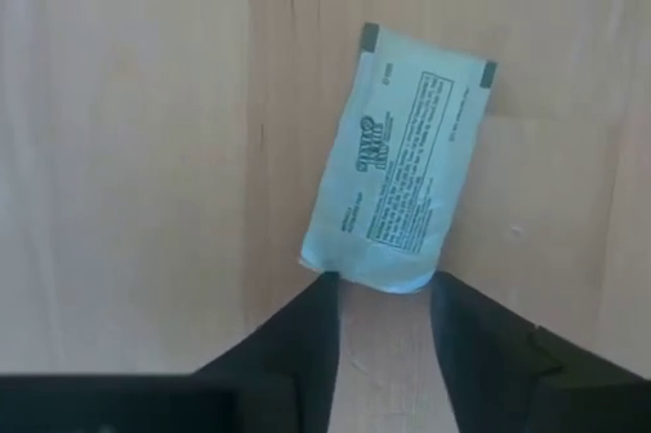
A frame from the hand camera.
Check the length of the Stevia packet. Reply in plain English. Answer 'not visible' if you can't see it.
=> It's 2.3 in long.
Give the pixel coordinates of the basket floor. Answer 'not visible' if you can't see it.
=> not visible
